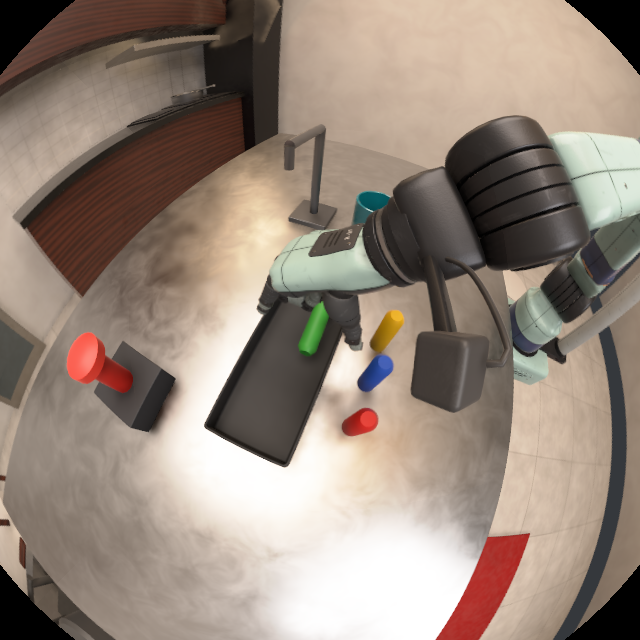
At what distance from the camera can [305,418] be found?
0.287 m

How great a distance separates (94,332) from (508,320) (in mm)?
897

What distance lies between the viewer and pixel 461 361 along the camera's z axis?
0.217 feet

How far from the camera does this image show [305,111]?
6.530ft

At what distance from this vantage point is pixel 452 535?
0.226 metres

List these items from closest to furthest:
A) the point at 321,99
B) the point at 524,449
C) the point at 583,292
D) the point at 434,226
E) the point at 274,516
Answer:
the point at 434,226, the point at 274,516, the point at 583,292, the point at 524,449, the point at 321,99

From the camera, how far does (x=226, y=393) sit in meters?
0.305

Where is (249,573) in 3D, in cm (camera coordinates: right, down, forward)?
(-9.6, 34.5, 18.9)

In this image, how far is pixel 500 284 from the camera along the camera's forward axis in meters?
0.498

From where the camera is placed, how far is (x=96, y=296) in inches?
15.09

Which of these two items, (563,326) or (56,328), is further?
(563,326)

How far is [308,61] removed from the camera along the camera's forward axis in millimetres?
1454

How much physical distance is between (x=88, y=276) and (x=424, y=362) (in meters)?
1.804

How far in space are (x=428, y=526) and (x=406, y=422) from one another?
17.5 cm

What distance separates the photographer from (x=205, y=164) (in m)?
1.642

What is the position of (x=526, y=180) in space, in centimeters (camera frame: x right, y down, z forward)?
(9.1, -6.2, 6.7)

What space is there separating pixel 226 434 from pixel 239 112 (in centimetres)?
258.7

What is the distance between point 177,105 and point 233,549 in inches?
96.46

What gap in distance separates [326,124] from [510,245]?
2905mm

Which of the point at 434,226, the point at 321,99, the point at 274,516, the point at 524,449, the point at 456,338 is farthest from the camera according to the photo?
the point at 321,99

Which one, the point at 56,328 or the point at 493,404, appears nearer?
the point at 493,404

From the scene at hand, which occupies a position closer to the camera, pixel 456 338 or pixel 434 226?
pixel 456 338

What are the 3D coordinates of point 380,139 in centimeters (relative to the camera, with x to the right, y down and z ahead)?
(64.4, -192.2, 203.1)
